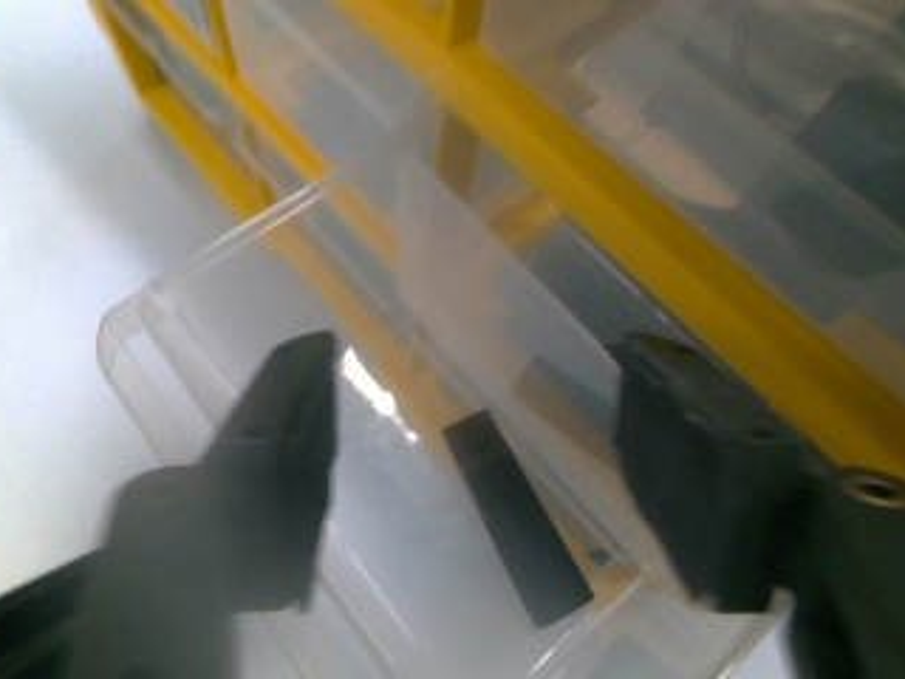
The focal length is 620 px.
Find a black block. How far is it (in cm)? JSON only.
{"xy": [518, 516], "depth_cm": 17.4}
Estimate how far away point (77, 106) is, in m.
0.393
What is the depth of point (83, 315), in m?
0.333
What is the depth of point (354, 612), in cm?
27.7
